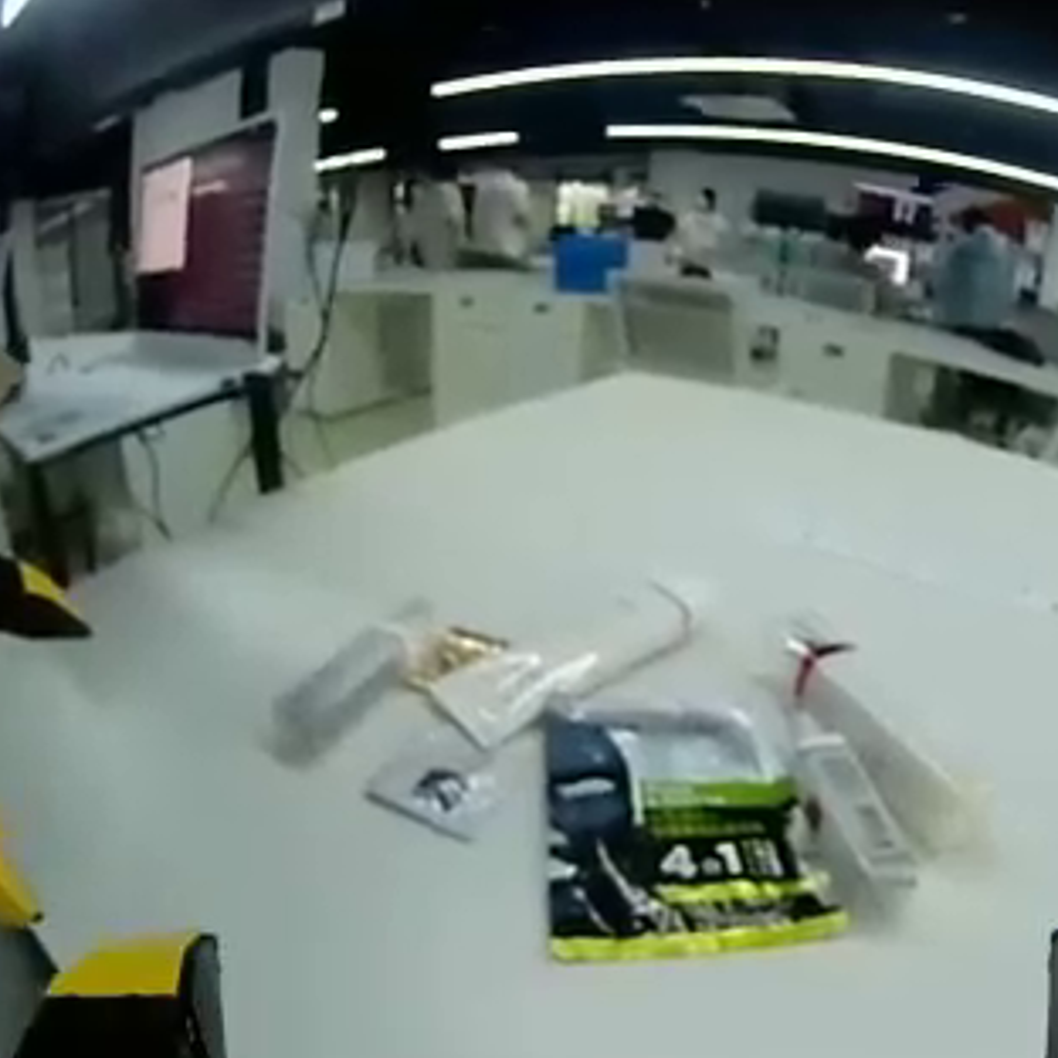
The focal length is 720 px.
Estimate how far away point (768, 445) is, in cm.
87.6
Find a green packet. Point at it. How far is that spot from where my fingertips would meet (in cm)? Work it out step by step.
Where the fingertips would meet: at (694, 919), depth ≈ 12.8 cm
Green packet: at (673, 856), depth ≈ 29.8 cm
Ahead = object depth - fingertip depth = 29.8 - 12.8 = 17.0 cm
Right of the fingertips ≈ 0.5 cm
Down from the fingertips ≈ 4.4 cm
Distance = sqrt(ahead^2 + right^2 + down^2) = sqrt(17.0^2 + 0.5^2 + 4.4^2) = 17.6 cm
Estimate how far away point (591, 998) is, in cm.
23.8
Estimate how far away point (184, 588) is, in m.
0.477
